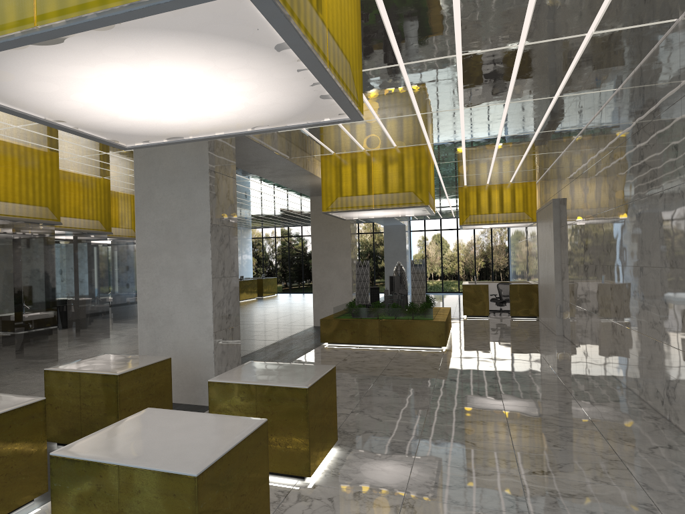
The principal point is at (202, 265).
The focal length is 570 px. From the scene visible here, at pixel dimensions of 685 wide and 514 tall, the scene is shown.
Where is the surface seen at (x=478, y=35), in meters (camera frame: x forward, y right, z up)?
(8.42, 4.06, 3.40)

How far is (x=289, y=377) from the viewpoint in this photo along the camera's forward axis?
7.21 m

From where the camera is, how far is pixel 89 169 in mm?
19053

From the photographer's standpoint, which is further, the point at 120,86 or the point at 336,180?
the point at 336,180

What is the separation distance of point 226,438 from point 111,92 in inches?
124

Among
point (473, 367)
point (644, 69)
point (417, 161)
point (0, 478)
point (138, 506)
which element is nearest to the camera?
point (138, 506)

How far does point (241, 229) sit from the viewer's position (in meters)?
49.5

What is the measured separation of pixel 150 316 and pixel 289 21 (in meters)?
8.02

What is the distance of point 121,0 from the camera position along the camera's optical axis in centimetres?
345

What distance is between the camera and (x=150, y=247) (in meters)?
11.1

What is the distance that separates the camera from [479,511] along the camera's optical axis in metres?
5.87

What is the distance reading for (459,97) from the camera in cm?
1179

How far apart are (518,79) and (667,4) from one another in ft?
9.91

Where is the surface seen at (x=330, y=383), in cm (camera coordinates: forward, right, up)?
(772, 171, -159)

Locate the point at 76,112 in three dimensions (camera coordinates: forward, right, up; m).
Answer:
(5.68, -1.26, 1.53)

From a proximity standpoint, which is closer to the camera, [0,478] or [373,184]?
[0,478]

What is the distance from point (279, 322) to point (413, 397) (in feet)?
48.3

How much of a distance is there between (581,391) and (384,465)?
6.28 meters

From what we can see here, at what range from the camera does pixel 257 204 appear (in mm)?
31258

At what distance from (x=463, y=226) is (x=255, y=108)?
23.9 meters

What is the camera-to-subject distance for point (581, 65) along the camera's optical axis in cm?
985

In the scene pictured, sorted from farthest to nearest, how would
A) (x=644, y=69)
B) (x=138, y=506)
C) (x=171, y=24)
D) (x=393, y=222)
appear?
1. (x=393, y=222)
2. (x=644, y=69)
3. (x=138, y=506)
4. (x=171, y=24)

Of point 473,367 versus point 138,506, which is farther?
point 473,367
